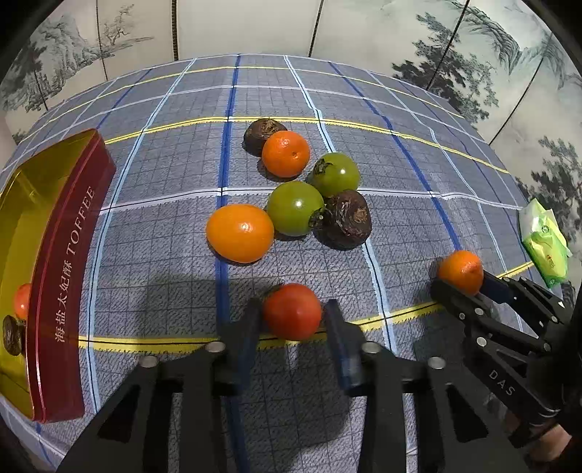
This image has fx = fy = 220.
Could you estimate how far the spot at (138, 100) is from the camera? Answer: Close to 0.23 metres.
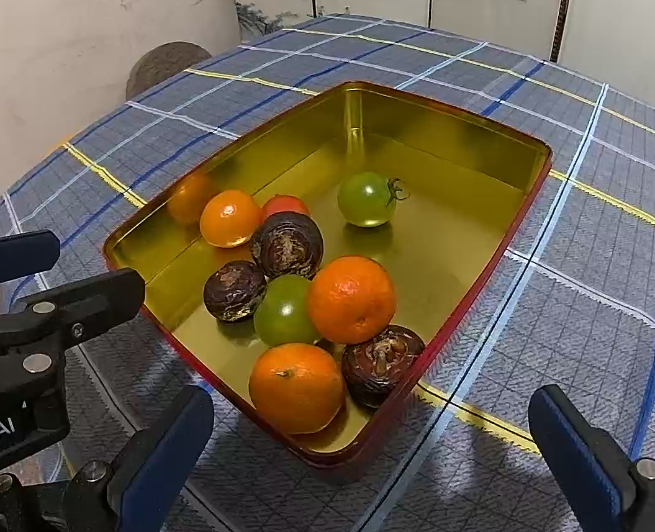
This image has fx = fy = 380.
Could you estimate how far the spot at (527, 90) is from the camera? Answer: Close to 0.38 metres.
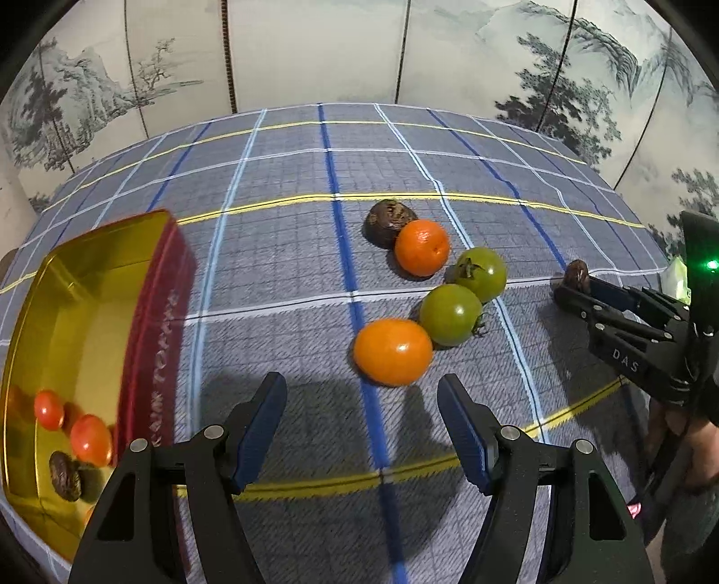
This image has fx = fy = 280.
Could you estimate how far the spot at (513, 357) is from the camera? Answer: Close to 0.16 metres.
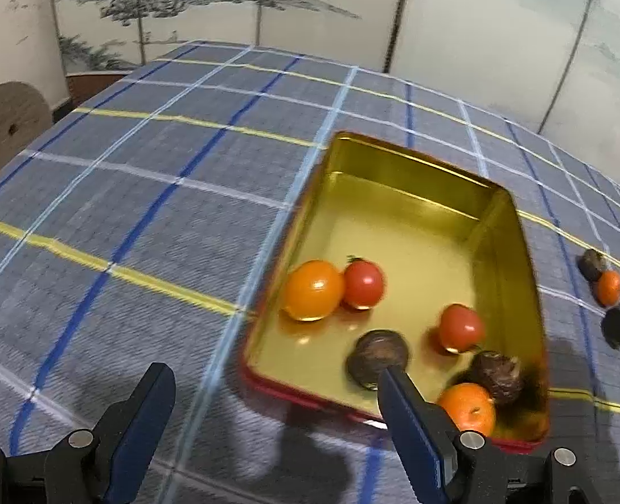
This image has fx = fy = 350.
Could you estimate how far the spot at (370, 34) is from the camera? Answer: Close to 0.83 metres.
